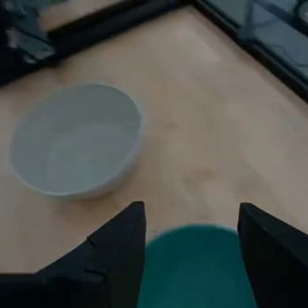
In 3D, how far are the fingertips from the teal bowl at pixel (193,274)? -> 22.1 centimeters
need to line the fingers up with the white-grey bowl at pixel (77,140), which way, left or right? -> left
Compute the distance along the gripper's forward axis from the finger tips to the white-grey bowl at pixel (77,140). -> 33.5 centimeters
